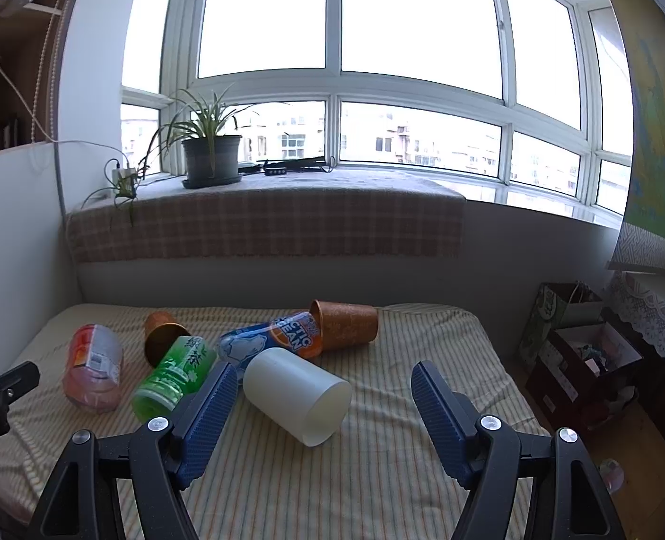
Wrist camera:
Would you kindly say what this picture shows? It shows a robot's view of bottles and cups lying on a striped cloth in a room with large windows.
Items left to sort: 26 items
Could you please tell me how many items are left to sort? There are 26 items left to sort.
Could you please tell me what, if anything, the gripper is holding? The gripper does not appear to be holding anything.
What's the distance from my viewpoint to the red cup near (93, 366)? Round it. 0.23 m
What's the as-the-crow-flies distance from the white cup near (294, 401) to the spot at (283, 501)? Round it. 0.10 m
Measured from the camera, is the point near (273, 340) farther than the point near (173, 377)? yep
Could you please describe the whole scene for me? Several bottles and cups are lying on a striped cloth in front of a wide, curved window. A potted plant stands on the sill, which is draped with a checked cloth, and buildings can be seen outside. Dark gripper fingers reach in from the bottom of the view, and some boxes sit off to the right.
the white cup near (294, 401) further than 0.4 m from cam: nope
